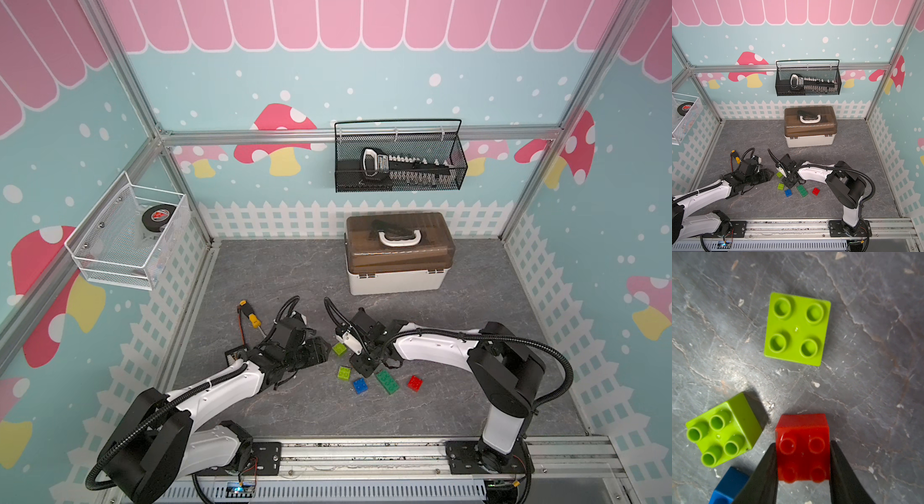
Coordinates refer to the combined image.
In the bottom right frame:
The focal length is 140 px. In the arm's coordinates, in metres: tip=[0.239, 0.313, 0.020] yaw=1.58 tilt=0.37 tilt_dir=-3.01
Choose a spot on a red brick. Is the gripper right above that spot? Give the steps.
Red brick: pixel (802, 426)
Spot straight below the gripper: (803, 455)
Error right in the image ≈ 0.000 m
Error up in the image ≈ 0.024 m
Image right, in the arm's axes = (cos(yaw), sin(yaw)) = (cos(1.58), sin(1.58)) = (-0.009, 1.000)
Image up, in the arm's axes = (-sin(yaw), cos(yaw)) = (-1.000, -0.009)
Move = error right × image right + error up × image up = 0.000 × (-0.009, 1.000) + 0.024 × (-1.000, -0.009) = (-0.024, 0.000) m
New position = tip + move = (0.239, 0.313) + (-0.024, 0.000) = (0.215, 0.313) m
Length of the move = √((-0.024)² + 0.000²) = 0.024 m
Lined up (within 0.02 m)? 0.024 ≥ 0.02, so no
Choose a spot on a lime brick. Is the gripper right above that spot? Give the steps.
Lime brick: pixel (797, 328)
Spot straight below the gripper: (803, 455)
Error right in the image ≈ -0.003 m
Error up in the image ≈ 0.075 m
Image right, in the arm's axes = (cos(yaw), sin(yaw)) = (cos(1.58), sin(1.58)) = (-0.009, 1.000)
Image up, in the arm's axes = (-sin(yaw), cos(yaw)) = (-1.000, -0.009)
Move = error right × image right + error up × image up = -0.003 × (-0.009, 1.000) + 0.075 × (-1.000, -0.009) = (-0.075, -0.004) m
New position = tip + move = (0.239, 0.313) + (-0.075, -0.004) = (0.164, 0.309) m
Length of the move = √((-0.075)² + (-0.004)²) = 0.075 m
Lined up (within 0.02 m)? 0.075 ≥ 0.02, so no
